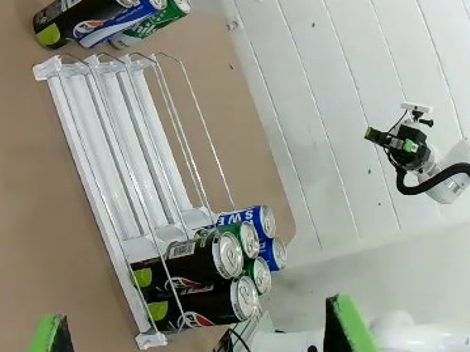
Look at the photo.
> If this photo were turned upside down, which would then appear lower in it: the green aluminium Sprite can near (244, 229) or the black can near (227, 301)?
The green aluminium Sprite can
> Would the part of the rack near (144, 210) survive a crop that discards the left half of the image?
No
